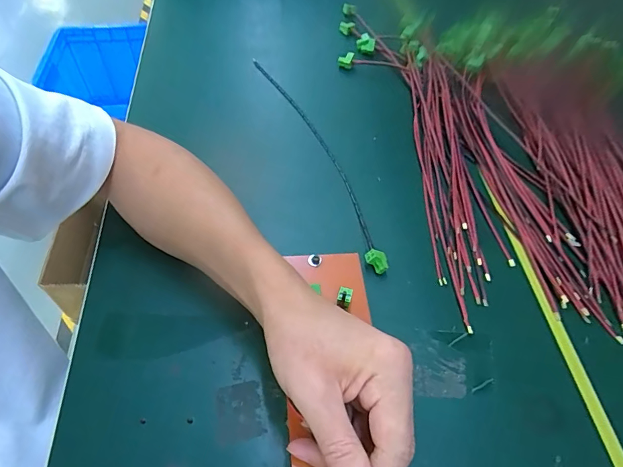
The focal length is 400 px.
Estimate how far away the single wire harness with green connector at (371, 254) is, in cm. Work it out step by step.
Edge pixels: (258, 63), (377, 275)
Real size ≈ 27.0 cm
Size in pixels = sqrt((377 - 258)^2 + (275 - 63)^2) = 243 px
Depth = focal length * real size / size in pixels = 400 * 27.0 / 243 = 44.4 cm
